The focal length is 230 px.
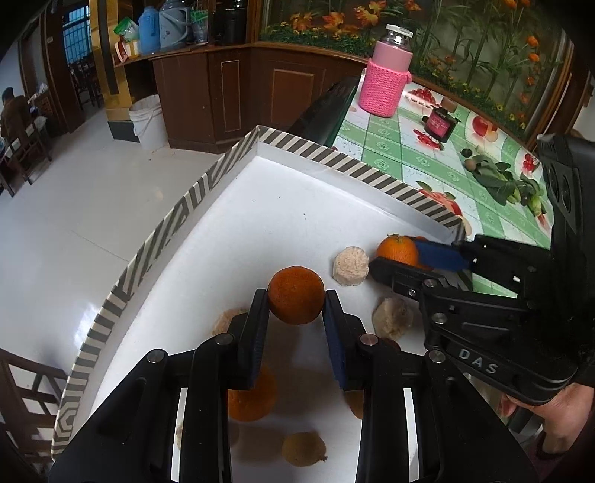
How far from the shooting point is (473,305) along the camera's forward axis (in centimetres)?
8.1

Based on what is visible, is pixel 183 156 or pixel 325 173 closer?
pixel 325 173

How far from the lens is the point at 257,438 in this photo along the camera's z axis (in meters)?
0.098

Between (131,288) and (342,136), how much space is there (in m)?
0.300

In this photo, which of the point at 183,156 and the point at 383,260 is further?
the point at 183,156

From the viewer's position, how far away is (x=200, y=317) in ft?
0.435

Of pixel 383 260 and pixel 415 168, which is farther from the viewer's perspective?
pixel 415 168

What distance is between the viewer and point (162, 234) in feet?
0.412

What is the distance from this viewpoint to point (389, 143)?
308 mm

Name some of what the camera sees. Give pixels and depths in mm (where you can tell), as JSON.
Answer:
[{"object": "pink-sleeved bottle", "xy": [389, 80], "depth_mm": 295}, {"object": "brown fruit", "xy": [303, 449]}, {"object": "green-checked bench", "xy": [409, 156], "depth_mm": 295}, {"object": "orange", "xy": [296, 294], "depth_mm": 110}, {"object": "tray", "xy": [178, 219], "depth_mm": 137}]

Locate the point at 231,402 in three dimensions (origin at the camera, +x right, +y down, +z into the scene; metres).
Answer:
(-0.030, 0.075, 0.087)

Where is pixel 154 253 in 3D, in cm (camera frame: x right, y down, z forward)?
(-8.7, 0.6, 12.3)

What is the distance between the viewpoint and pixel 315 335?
0.456 ft

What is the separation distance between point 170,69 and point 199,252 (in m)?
1.389

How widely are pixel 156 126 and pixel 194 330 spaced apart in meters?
1.692

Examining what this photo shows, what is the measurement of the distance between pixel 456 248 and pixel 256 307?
0.134 meters

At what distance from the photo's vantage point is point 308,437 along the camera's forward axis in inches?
3.56

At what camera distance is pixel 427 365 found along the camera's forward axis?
61 mm
